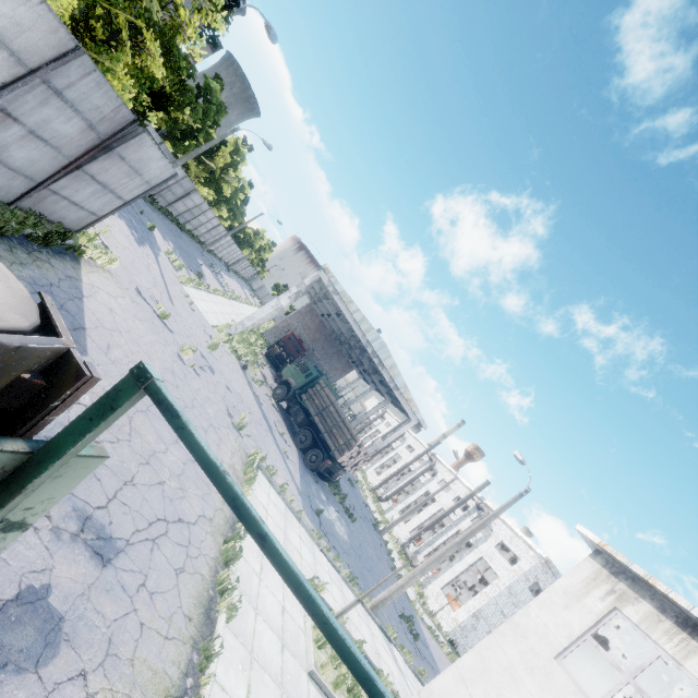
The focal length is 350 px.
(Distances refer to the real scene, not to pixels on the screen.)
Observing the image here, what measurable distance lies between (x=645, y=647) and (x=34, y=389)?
16.9 metres

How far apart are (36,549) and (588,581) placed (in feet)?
41.7

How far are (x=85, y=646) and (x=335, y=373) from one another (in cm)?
4227

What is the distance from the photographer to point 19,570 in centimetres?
397

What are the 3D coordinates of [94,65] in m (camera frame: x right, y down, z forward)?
(-5.04, -5.60, 6.91)

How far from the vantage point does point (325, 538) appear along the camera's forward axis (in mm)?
15789

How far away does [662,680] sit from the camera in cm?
1098

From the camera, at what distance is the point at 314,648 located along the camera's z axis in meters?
8.93

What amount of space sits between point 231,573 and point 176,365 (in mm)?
7153

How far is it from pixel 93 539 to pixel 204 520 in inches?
122

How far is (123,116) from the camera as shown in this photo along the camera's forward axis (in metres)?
8.45

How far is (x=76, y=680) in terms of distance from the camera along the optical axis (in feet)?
12.6

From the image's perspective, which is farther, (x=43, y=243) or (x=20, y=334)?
(x=43, y=243)

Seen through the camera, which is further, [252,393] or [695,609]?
[252,393]

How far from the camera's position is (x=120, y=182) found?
10.3 m

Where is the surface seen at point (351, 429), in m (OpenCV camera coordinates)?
(0.17, 4.91, 21.39)

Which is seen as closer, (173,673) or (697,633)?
(173,673)

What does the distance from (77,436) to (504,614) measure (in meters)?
40.0

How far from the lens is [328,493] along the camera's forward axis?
22.6 m

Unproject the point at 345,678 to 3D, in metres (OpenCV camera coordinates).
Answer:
(-0.09, 8.16, 8.63)

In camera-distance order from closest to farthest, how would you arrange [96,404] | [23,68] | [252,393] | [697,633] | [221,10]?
[96,404], [23,68], [697,633], [221,10], [252,393]

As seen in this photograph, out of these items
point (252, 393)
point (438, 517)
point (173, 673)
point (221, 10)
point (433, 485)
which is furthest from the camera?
point (433, 485)

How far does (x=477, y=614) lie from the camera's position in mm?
30344
